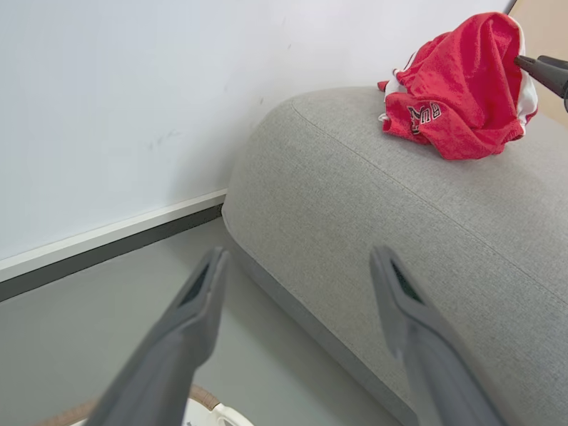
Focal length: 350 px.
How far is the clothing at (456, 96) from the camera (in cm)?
41.9
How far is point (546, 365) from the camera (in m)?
0.333
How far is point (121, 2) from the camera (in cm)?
35.8
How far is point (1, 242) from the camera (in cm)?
42.3
